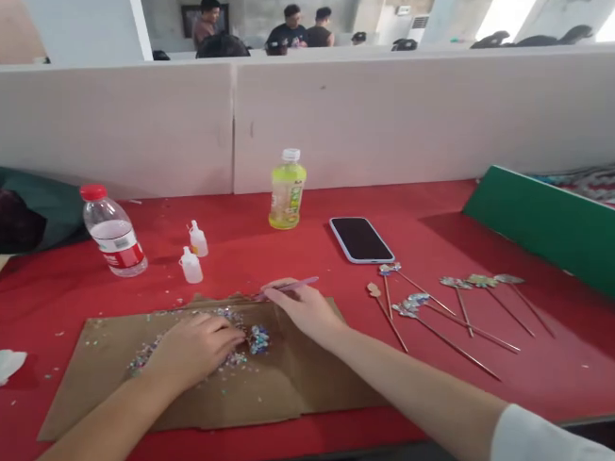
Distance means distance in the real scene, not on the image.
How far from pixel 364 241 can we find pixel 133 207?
563 millimetres

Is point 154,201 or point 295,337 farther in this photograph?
point 154,201

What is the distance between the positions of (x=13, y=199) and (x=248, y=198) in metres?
0.51

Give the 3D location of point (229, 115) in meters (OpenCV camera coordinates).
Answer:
(-0.147, -0.292, 0.546)

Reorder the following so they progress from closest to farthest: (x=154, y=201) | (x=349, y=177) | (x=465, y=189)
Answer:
(x=154, y=201) < (x=349, y=177) < (x=465, y=189)

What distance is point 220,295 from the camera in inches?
18.46

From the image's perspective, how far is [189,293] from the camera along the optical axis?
0.47 m

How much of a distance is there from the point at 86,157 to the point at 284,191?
0.46 meters

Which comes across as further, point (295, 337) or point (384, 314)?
point (384, 314)

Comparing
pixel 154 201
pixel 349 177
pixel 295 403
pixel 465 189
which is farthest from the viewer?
pixel 465 189

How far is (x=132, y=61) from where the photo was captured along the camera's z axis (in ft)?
4.42

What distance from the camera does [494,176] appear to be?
2.397ft

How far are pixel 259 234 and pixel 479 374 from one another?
43.2cm

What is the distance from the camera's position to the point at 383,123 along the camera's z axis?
0.84 m

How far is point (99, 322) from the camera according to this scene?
0.39 meters

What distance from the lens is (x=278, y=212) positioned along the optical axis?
622mm

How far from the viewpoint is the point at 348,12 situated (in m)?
5.45

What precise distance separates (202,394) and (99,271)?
344 mm

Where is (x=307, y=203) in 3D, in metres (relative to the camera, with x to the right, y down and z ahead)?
(-0.005, -0.089, 0.760)

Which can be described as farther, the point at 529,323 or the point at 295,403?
the point at 529,323

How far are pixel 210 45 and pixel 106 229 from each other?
0.89 m

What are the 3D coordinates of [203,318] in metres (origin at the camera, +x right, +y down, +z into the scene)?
(-0.132, 0.149, 0.369)

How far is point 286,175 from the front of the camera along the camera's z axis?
0.56 meters
